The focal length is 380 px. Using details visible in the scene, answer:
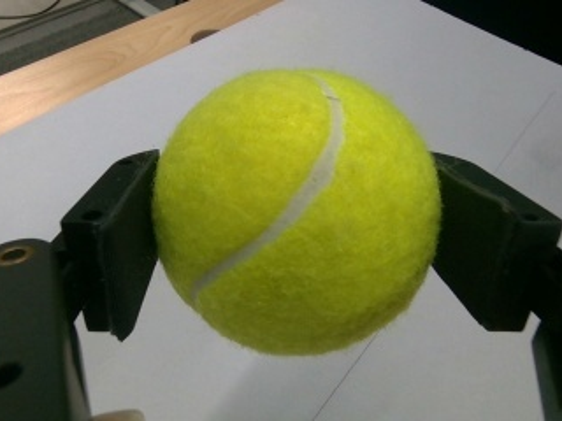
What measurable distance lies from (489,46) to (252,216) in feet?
1.611

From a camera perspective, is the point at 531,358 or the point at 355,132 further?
the point at 531,358

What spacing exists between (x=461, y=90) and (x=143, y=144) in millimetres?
316

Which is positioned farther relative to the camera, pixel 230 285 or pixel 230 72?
pixel 230 72

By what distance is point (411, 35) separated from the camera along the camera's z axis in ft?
1.463

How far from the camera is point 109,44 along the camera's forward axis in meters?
0.408

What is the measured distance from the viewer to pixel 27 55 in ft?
4.758

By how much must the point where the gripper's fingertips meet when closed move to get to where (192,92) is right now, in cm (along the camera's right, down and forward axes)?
(-8.1, -10.3, 23.6)

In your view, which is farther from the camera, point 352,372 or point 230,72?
point 230,72

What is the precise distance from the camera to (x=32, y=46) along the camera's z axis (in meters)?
1.489

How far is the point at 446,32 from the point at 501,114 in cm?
14.5

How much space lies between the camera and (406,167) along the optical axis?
81mm

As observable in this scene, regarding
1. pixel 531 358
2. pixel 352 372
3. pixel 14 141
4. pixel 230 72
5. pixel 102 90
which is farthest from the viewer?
pixel 230 72

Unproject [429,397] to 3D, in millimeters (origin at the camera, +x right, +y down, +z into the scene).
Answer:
(83, 104, 214)

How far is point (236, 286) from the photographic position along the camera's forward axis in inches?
3.08

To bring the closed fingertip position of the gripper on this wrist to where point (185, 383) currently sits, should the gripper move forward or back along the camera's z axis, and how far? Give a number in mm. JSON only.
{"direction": "forward", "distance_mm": 94}

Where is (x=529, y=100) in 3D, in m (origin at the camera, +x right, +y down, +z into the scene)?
(0.254, -0.112, 0.398)

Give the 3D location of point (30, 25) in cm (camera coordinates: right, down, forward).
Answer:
(-106.8, -79.1, 157.2)

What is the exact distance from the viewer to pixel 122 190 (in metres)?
0.084

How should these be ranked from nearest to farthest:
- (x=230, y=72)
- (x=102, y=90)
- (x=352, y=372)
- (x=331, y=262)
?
(x=331, y=262) < (x=352, y=372) < (x=102, y=90) < (x=230, y=72)

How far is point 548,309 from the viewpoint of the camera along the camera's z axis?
76mm

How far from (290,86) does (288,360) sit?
17.4 centimetres

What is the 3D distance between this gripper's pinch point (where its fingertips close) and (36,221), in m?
0.215

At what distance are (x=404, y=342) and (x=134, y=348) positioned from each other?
15.7 centimetres

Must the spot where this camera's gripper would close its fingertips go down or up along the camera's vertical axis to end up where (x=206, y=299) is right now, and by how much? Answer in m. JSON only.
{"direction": "down", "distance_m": 0.024}

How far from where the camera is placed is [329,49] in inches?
16.13
